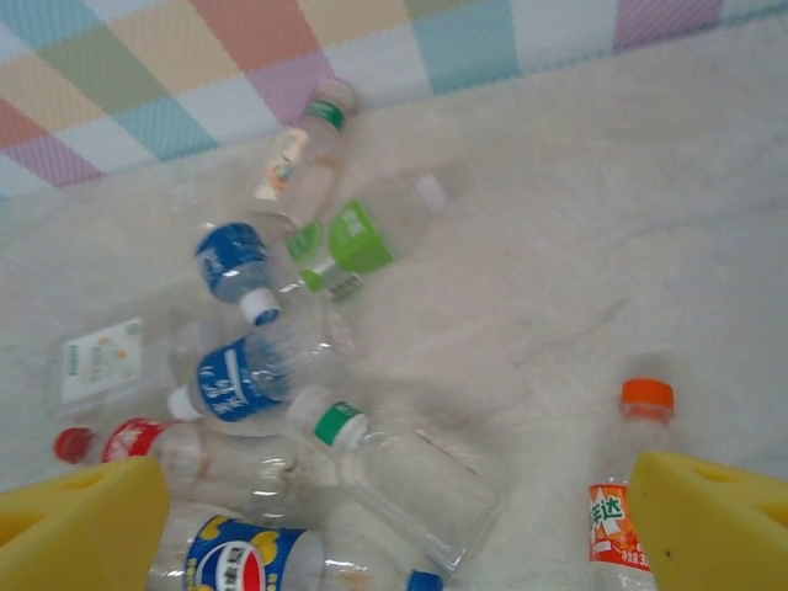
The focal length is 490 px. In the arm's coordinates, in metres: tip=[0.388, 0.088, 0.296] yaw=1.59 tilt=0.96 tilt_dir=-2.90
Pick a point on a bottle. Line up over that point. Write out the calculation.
Bottle: pixel (431, 499)
Where the gripper would land: (516, 520)
Error right in the image ≈ -0.049 m
Error up in the image ≈ 0.013 m
Image right, in the arm's axes = (cos(yaw), sin(yaw)) = (cos(1.59), sin(1.59)) = (-0.019, 1.000)
Image up, in the arm's axes = (-sin(yaw), cos(yaw)) = (-1.000, -0.019)
Move = error right * image right + error up * image up = -0.049 * (-0.019, 1.000) + 0.013 * (-1.000, -0.019) = (-0.012, -0.049) m
New position = tip + move = (0.388, 0.088) + (-0.012, -0.049) = (0.376, 0.039) m
Length of the move = sqrt((-0.012)^2 + (-0.049)^2) = 0.050 m
Lined up already (within 0.02 m)? 0.050 >= 0.02, so no
